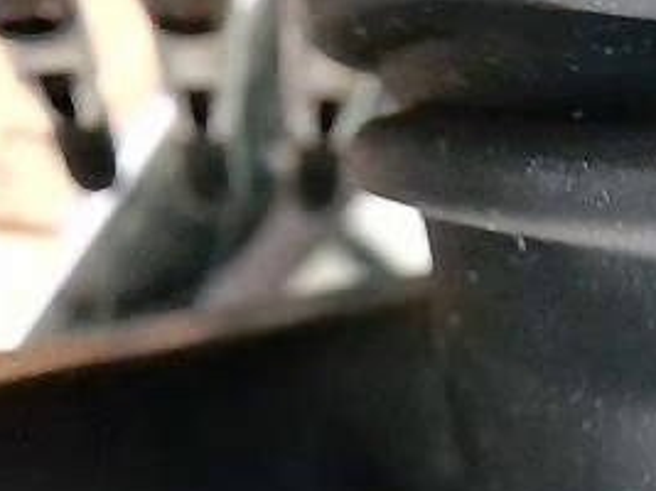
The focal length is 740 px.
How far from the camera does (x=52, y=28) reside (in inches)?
4.88

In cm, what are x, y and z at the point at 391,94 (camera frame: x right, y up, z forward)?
(0.6, 1.5, 7.9)

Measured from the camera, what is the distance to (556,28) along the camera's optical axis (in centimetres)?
5.9

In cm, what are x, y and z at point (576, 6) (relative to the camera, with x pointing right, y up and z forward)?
(1.7, 1.6, 5.7)

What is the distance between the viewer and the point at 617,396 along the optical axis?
7.1cm

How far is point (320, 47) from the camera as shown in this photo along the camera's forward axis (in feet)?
0.260

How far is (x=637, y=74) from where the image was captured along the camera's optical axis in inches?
2.37

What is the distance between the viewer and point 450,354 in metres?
0.082

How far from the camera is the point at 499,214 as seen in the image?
66 millimetres

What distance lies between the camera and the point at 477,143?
0.066 metres

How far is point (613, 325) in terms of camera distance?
70 millimetres

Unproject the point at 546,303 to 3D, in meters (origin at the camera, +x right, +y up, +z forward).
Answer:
(0.020, -0.006, 0.072)
